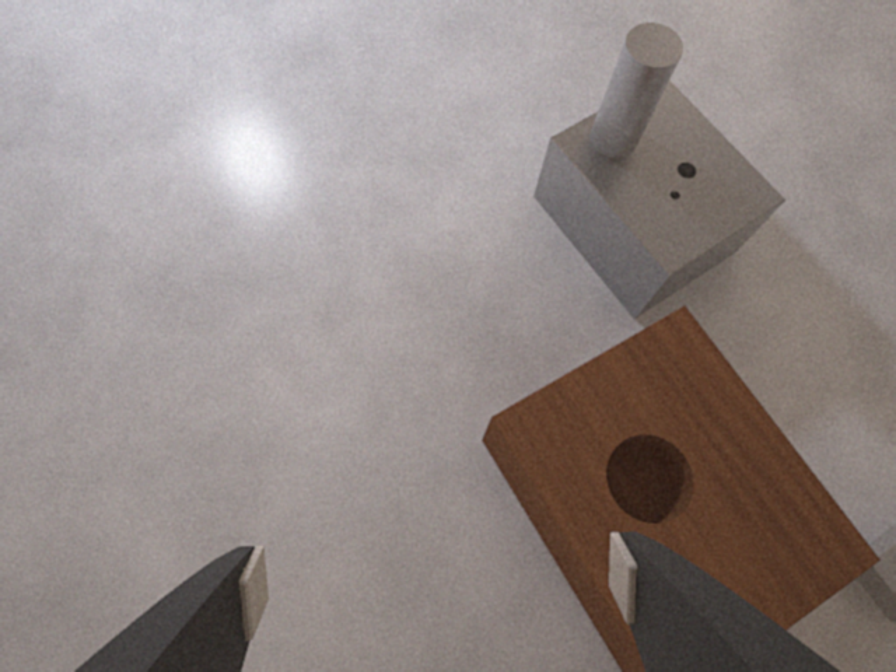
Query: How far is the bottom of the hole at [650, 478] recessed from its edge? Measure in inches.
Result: 1
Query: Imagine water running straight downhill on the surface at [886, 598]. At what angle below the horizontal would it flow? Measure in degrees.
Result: 89
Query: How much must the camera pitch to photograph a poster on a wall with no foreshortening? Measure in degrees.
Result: 69
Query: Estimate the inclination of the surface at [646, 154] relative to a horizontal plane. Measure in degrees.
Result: 0
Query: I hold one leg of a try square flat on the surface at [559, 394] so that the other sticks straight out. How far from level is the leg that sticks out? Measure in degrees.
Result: 90
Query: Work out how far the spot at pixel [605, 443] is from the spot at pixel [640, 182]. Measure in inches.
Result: 5
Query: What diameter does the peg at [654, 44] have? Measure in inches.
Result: 1
